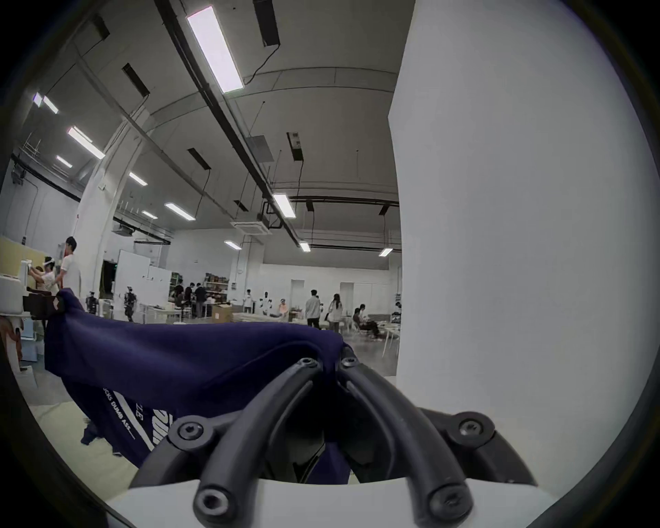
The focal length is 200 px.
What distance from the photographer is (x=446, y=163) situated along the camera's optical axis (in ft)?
2.229

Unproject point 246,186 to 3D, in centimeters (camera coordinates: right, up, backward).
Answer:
(-322.1, 300.0, -674.7)

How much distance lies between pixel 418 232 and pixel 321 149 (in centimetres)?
508.9

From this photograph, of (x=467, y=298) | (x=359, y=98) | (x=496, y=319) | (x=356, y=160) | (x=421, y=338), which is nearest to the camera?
(x=496, y=319)

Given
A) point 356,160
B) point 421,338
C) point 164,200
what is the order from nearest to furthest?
point 421,338 < point 356,160 < point 164,200

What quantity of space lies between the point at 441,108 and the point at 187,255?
11790 millimetres

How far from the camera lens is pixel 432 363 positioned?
714 mm

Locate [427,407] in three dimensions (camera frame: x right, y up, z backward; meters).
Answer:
(0.433, -0.637, -0.648)

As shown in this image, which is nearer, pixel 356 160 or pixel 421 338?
pixel 421 338

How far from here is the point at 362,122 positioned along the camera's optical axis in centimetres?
391.9

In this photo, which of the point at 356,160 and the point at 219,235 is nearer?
the point at 356,160

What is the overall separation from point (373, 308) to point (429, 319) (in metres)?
7.947

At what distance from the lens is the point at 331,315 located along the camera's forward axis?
247.38 inches

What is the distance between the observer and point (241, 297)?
8473 mm

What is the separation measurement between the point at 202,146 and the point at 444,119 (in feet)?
21.144

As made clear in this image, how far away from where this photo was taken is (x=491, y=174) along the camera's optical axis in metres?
0.417

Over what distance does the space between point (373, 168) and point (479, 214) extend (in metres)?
5.920

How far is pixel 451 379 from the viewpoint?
21.41 inches

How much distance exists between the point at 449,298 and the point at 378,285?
8156 mm

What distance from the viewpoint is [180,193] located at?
6509 mm

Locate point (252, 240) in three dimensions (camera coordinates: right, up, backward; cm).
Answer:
(-383.1, 118.6, -909.5)

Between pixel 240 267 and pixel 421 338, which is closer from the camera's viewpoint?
pixel 421 338

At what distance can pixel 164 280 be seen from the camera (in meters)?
4.620
